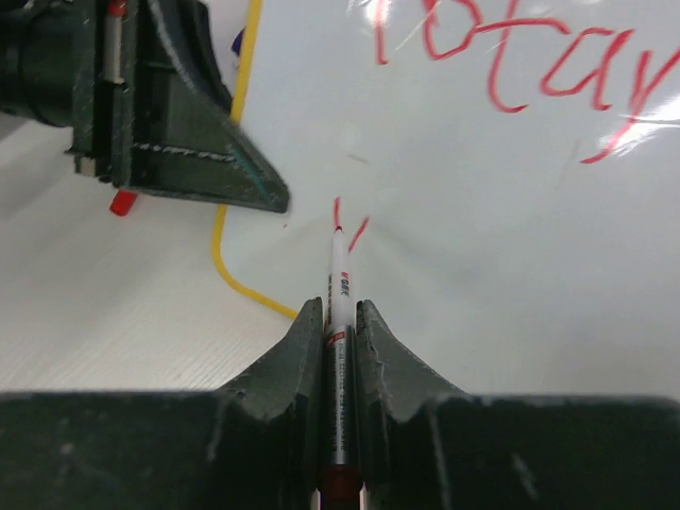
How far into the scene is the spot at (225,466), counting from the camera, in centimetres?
Its depth is about 4.3 centimetres.
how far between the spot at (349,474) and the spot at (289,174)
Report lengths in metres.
approx 0.177 metres
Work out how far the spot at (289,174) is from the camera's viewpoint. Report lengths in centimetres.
About 23.9 centimetres from the camera.
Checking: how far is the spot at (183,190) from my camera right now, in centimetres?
The depth is 23.5 centimetres.
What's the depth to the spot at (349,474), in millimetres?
Estimated at 85 millimetres.
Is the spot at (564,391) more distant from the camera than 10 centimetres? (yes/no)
yes
